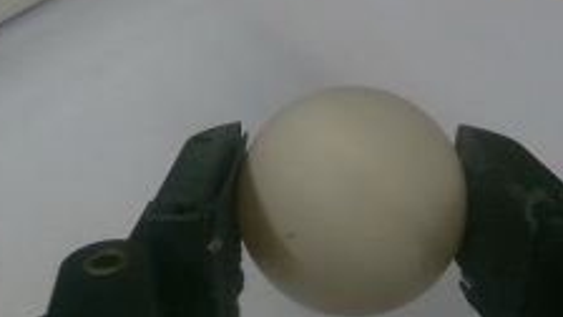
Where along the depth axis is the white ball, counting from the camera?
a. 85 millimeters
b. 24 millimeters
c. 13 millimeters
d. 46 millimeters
a.
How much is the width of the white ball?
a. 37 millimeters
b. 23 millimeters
a.
